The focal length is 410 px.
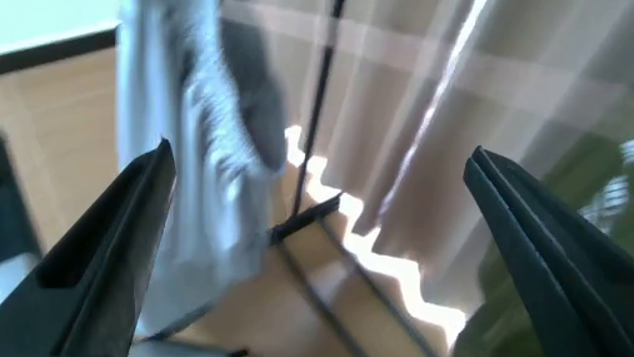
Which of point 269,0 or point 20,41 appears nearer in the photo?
point 269,0

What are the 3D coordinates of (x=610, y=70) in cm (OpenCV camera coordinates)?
(38.3, -14.1, 54.4)

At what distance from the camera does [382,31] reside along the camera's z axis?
2.483ft

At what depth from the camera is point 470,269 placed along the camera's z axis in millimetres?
944

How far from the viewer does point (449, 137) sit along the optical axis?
80.0 centimetres

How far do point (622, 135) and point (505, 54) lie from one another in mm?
207

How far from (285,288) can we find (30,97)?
1.324 m

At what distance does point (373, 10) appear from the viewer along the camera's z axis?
0.746m

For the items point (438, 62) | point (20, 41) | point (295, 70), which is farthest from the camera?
point (20, 41)

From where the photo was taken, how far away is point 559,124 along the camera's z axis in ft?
2.071

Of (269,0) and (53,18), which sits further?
(53,18)

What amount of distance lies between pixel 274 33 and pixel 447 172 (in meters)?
0.523

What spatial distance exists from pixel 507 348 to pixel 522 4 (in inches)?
17.61

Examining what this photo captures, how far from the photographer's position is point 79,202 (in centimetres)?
126.9

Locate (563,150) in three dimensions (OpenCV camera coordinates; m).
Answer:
(0.386, -0.043, 0.653)

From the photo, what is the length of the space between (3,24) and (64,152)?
68.6cm

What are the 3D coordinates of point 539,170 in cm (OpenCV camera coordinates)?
(37.5, -1.3, 70.1)

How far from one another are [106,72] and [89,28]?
0.291m

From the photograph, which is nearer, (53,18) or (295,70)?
(295,70)

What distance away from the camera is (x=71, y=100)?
5.127 ft

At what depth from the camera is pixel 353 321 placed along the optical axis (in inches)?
42.73

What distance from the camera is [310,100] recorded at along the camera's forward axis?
3.463ft

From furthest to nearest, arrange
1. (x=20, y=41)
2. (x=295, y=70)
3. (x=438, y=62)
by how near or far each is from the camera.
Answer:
(x=20, y=41), (x=295, y=70), (x=438, y=62)
